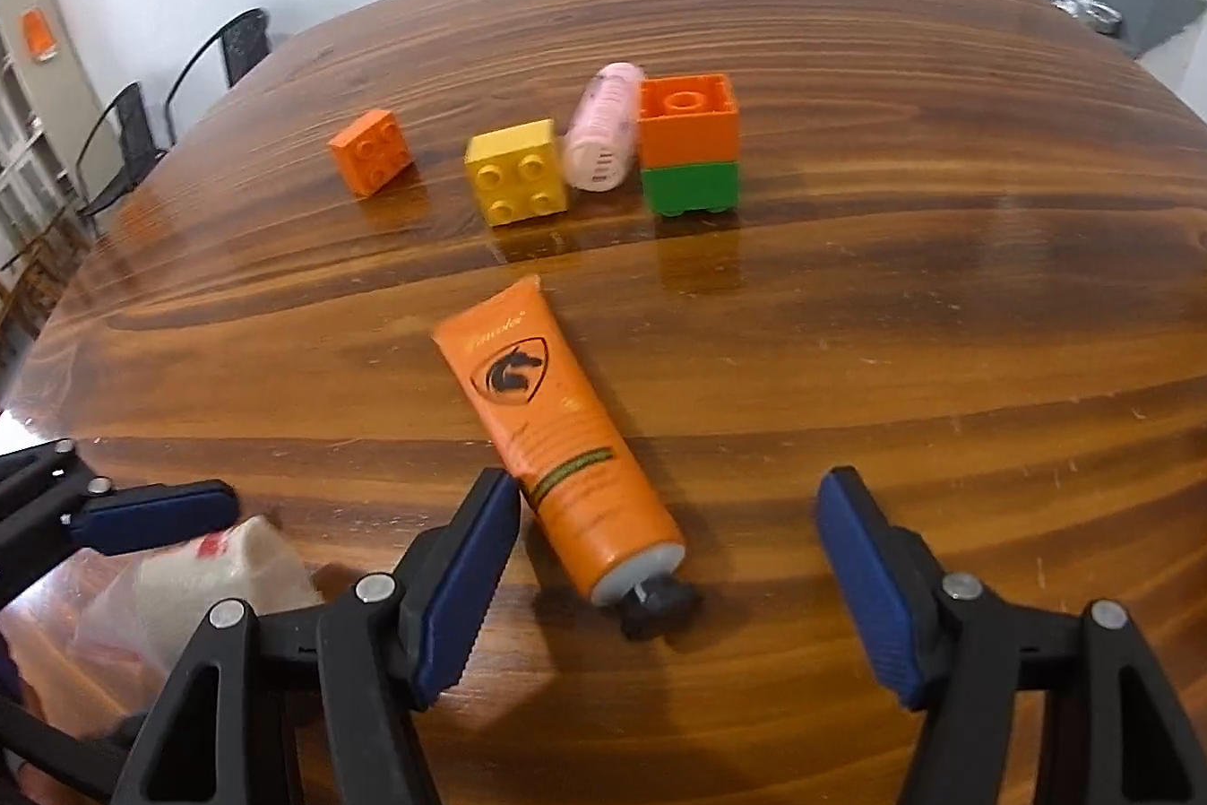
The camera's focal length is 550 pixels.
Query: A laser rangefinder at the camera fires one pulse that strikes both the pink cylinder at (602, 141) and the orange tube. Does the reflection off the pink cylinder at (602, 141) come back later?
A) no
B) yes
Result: B
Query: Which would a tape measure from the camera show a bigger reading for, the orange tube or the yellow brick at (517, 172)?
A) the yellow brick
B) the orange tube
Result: A
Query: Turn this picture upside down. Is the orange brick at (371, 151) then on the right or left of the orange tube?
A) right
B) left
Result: A
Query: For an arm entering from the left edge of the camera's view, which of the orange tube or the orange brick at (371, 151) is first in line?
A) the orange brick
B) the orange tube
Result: A
